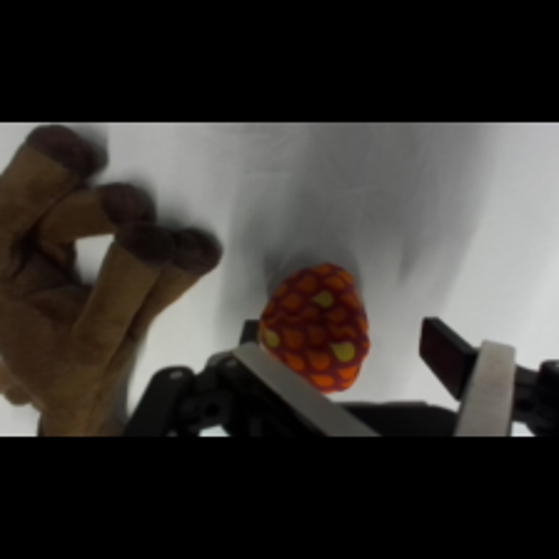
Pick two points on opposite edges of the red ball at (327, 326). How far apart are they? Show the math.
Physical span ~ 6.0 cm
Edges: (278, 289), (366, 356)
Span in pixels = sqrt((366 - 278)**2 + (356 - 289)**2) = 111 px
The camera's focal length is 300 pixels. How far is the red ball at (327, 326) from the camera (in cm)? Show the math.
Depth = focal length * physical span / span in pixels = 300 * 6.0 / 111 = 16.2 cm
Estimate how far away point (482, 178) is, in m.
0.187
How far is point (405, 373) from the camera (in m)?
0.221
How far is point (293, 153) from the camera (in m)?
0.178
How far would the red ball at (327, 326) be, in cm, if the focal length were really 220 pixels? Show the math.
Depth = focal length * physical span / span in pixels = 220 * 6.0 / 111 = 11.9 cm
